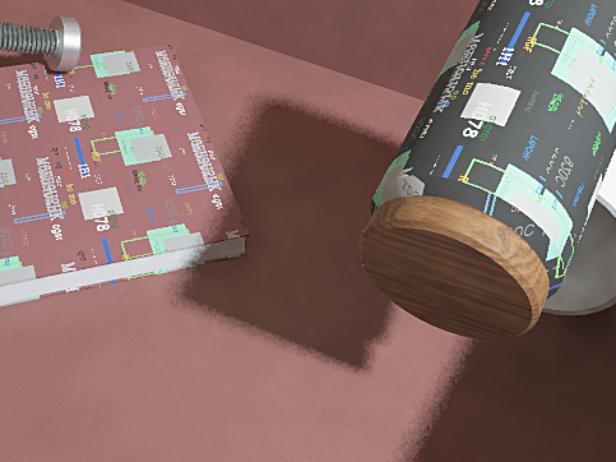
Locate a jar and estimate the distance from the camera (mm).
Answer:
(506, 156), 376 mm

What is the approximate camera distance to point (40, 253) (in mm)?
515

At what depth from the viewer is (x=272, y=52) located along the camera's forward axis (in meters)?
0.67

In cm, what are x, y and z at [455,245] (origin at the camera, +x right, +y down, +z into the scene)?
(5.1, 0.5, 36.7)

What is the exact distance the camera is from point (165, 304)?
51.4 centimetres

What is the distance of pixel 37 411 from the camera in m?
0.47

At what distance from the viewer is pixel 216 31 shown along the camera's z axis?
680mm

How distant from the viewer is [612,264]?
512mm

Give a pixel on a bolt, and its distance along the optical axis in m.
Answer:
(8, 36), 0.588 m

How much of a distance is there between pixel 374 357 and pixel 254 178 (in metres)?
0.14

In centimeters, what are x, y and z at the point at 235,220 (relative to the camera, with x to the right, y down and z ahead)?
(-3.6, -0.5, 53.6)

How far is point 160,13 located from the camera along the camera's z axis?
69.2cm

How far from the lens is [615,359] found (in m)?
0.50
